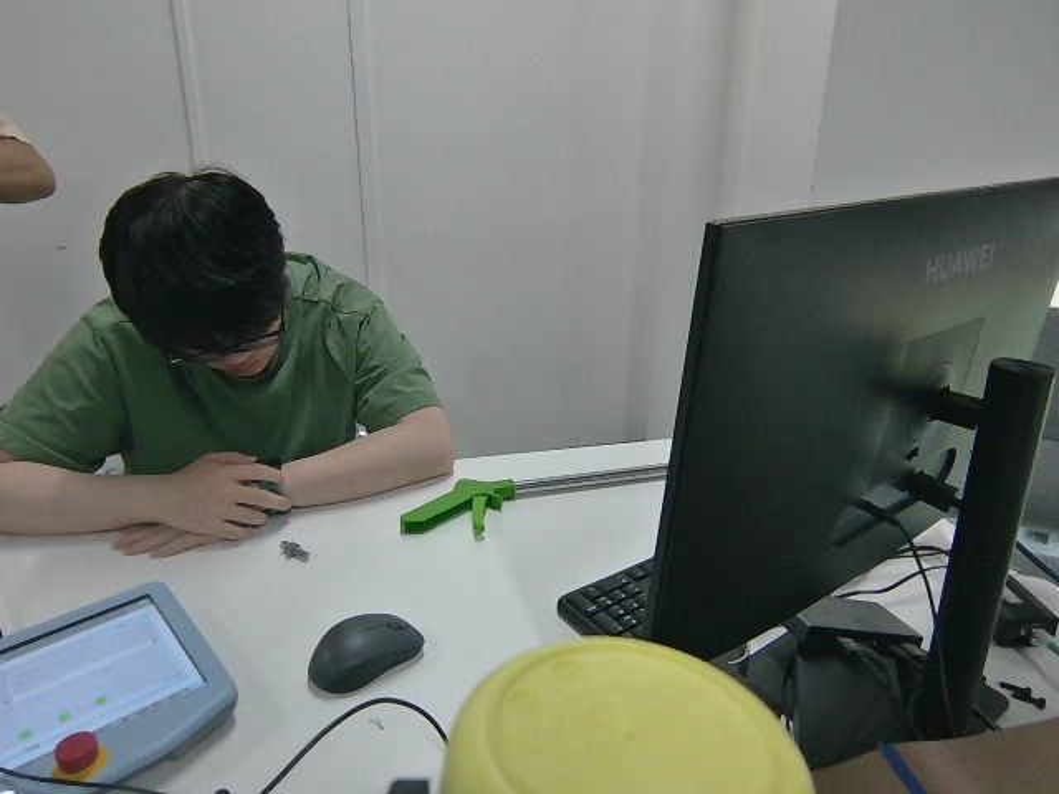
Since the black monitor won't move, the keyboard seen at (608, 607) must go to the right in the image to meet it.
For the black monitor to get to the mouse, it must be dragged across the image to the left.
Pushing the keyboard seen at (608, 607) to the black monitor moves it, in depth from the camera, closer
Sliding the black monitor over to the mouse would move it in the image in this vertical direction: down.
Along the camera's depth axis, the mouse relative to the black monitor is farther.
